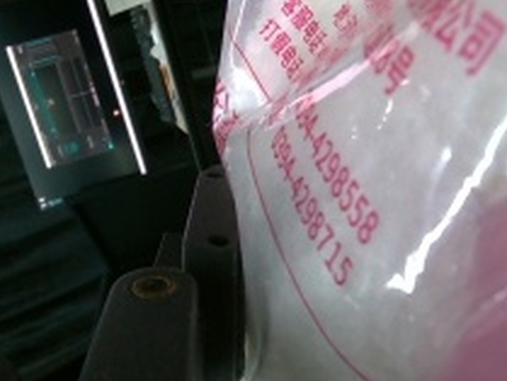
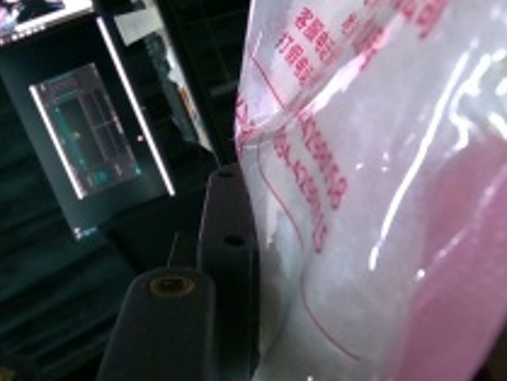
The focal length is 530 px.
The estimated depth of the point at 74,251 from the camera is 2.35 m.
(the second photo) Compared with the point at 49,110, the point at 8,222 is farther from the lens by 0.53 m.
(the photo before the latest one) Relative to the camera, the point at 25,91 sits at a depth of 1.75 m.
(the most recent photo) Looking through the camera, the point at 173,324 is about 0.07 m away.
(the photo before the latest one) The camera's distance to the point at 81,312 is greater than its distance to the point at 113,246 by 0.31 m.
